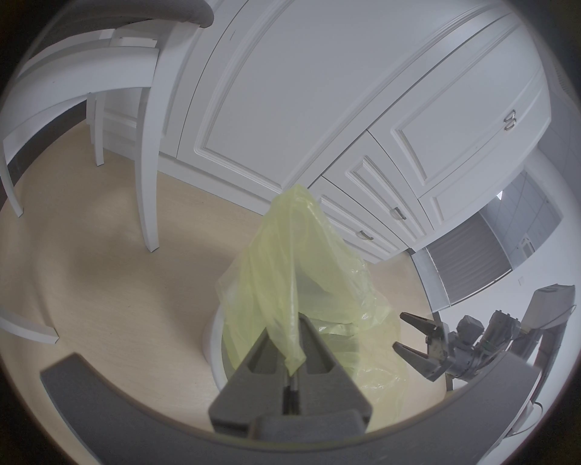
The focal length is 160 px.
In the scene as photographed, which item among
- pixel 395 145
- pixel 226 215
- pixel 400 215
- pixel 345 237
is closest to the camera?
pixel 395 145

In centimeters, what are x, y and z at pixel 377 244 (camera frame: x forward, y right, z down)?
(78.1, 46.9, 6.2)

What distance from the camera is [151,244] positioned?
0.276 m

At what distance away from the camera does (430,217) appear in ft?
2.010

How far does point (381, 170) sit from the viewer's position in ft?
1.412

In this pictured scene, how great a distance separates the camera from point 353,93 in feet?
0.883

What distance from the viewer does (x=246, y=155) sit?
0.394m

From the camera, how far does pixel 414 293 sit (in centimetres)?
133.7

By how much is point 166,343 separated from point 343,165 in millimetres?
618

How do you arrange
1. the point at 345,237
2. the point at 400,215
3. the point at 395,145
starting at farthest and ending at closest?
the point at 345,237, the point at 400,215, the point at 395,145

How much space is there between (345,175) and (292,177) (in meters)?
0.165

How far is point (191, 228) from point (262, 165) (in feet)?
0.887

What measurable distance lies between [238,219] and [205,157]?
0.738 ft

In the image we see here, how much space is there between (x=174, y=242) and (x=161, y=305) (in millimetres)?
159

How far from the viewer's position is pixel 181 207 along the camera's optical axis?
1.333 ft

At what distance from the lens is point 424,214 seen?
1.943 feet

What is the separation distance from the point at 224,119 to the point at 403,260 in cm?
212.4

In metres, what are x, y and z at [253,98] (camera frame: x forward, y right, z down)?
(0.278, -0.083, -0.302)

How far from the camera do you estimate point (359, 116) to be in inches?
12.24

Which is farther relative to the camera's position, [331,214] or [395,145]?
[331,214]

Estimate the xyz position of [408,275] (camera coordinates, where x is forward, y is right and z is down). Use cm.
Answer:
(150.3, 135.6, 47.8)

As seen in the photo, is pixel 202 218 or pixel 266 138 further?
pixel 202 218
